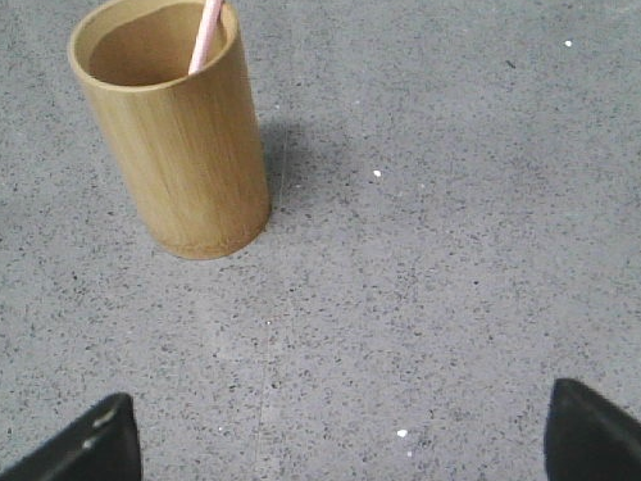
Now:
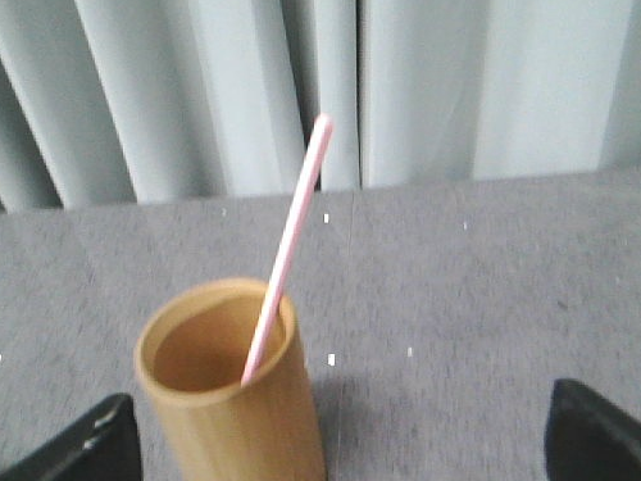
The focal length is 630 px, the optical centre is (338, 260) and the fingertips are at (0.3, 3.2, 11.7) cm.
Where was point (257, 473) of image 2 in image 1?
[200, 179]
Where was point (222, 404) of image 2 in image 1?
[162, 97]
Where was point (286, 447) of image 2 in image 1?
[229, 156]
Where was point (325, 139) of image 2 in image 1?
out of view
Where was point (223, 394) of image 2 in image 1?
[162, 87]
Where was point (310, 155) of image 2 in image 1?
out of view
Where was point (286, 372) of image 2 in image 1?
[228, 74]
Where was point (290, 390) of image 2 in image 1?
[232, 97]
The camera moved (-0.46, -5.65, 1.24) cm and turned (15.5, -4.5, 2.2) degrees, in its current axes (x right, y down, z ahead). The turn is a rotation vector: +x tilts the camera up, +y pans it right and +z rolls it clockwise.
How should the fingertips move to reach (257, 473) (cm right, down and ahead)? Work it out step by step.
In image 1: (200, 179)
Lens distortion: small
With the camera's turn undone = (200, 179) rotated by (-15.5, 4.5, -2.2) degrees = (251, 355)
Parallax in y = 355 - 473 = -118 px
Pixels from centre = 355 - 260 = 95 px
Depth = (focal length * move down - pixels from centre * move ahead) / parallax = (630 * (-5.65) - 95 * 1.24) / (-118) = (-3559.5 - 117.8) / (-118) = -3677.3 / (-118) = 31.2 cm
Right of the camera = (x - centre x) * depth / focal length = (257 - 338) * 31.2 / 630 = -4.0 cm
Down from the camera = (y - centre y) * depth / focal length = (473 - 260) * 31.2 / 630 = 10.5 cm
Offset = (right, down, depth) - fingertips = (-4.0, 10.5, 31.2) - (0.3, 3.2, 11.7) = (-4.3, 7.3, 19.5) cm
Between the fingers? no
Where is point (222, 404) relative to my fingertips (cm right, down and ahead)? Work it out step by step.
In image 1: (162, 97)
Lens distortion: small
With the camera's turn undone = (162, 97) rotated by (-15.5, 4.5, -2.2) degrees = (216, 278)
Parallax in y = 278 - 404 = -126 px
Pixels from centre = 278 - 260 = 18 px
Depth = (focal length * move down - pixels from centre * move ahead) / parallax = (630 * (-5.65) - 18 * 1.24) / (-126) = (-3559.5 - 22.32) / (-126) = -3581.82 / (-126) = 28.4 cm
Right of the camera = (x - centre x) * depth / focal length = (222 - 338) * 28.4 / 630 = -5.2 cm
Down from the camera = (y - centre y) * depth / focal length = (404 - 260) * 28.4 / 630 = 6.5 cm
Offset = (right, down, depth) - fingertips = (-5.2, 6.5, 28.4) - (0.3, 3.2, 11.7) = (-5.5, 3.3, 16.7) cm
Between the fingers? no
